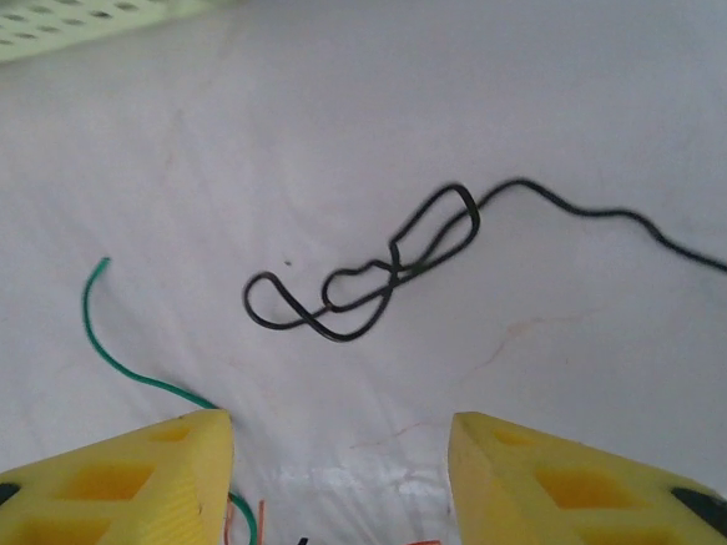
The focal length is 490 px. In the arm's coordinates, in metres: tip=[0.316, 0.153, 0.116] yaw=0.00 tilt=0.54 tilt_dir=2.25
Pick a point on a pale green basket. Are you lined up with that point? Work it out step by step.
Pale green basket: pixel (50, 4)
Spot straight below the gripper: (431, 336)
Error right in the image ~ -0.136 m
Error up in the image ~ 0.123 m
Image right, in the arm's axes = (cos(yaw), sin(yaw)) = (cos(0.00), sin(0.00)) = (1.000, 0.000)
Image up, in the arm's axes = (-sin(yaw), cos(yaw)) = (0.000, 1.000)
Move = error right * image right + error up * image up = -0.136 * (1.000, 0.000) + 0.123 * (0.000, 1.000) = (-0.136, 0.123) m
Goal = tip + move = (0.316, 0.153) + (-0.136, 0.123) = (0.180, 0.276) m
Distance to move = sqrt((-0.136)**2 + 0.123**2) = 0.183 m
Lined up (within 0.02 m)? 0.183 >= 0.02, so no
